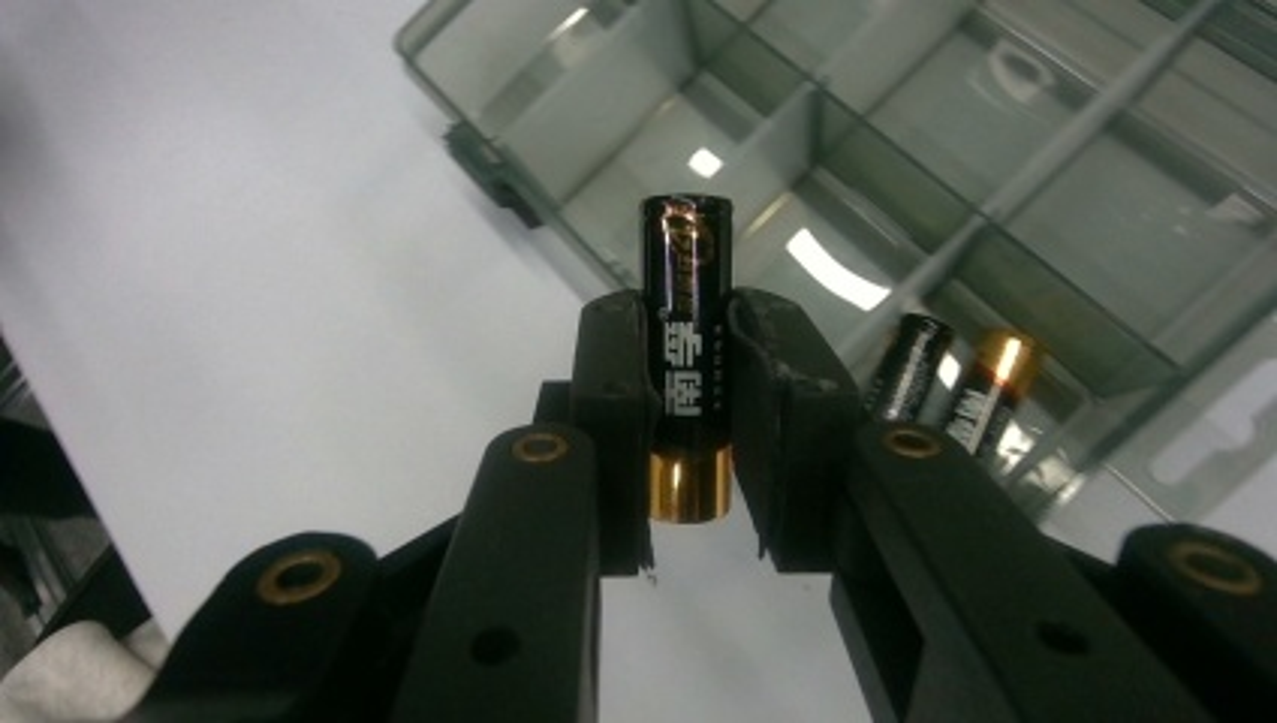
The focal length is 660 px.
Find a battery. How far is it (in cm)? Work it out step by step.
Position in the image: (908, 372)
Opposite edges: (883, 357), (932, 381)
Size in the image = sqrt((932 - 883)^2 + (381 - 357)^2) = 55 px
True size: about 1.3 cm
Depth = focal length * true size / size in the image = 660 * 1.3 / 55 = 15.6 cm
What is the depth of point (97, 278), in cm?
24.9
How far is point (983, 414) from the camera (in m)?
0.153
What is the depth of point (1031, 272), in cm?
13.6
